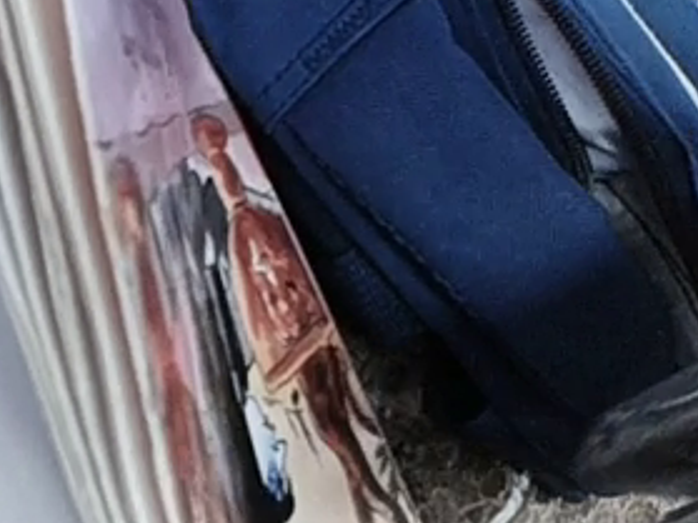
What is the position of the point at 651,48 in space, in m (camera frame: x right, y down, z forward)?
(0.096, -0.065, 0.254)

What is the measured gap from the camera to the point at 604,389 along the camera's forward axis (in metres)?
0.206

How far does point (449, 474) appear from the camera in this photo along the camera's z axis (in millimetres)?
230

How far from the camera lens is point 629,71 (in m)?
0.211

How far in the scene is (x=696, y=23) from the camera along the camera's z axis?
34.5cm

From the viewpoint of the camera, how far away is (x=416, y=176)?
17.9cm

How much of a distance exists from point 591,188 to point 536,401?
5.3 centimetres

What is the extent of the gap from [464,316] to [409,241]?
0.077 feet

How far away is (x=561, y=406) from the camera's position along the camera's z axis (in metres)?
0.206

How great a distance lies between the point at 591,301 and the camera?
194 millimetres

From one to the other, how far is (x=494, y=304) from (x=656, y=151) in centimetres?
6.3

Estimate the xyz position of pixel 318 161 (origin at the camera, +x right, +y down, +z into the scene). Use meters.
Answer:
(-0.006, -0.021, 0.183)

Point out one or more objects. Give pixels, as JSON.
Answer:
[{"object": "book", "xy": [176, 339]}]

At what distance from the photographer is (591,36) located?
0.200 metres

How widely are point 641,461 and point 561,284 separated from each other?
0.187 ft
